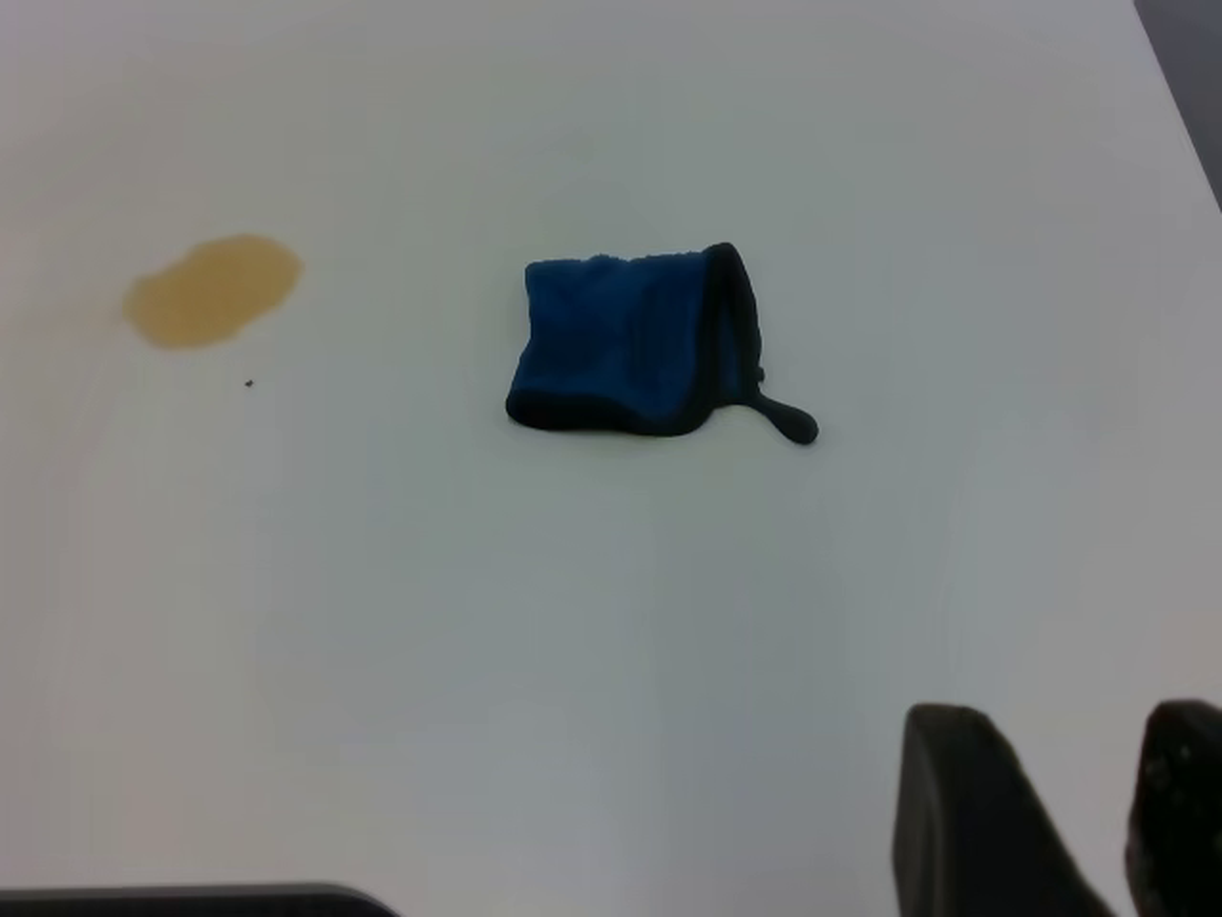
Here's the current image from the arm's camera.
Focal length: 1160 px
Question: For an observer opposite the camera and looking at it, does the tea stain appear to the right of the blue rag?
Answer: yes

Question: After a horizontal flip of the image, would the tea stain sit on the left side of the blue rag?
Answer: no

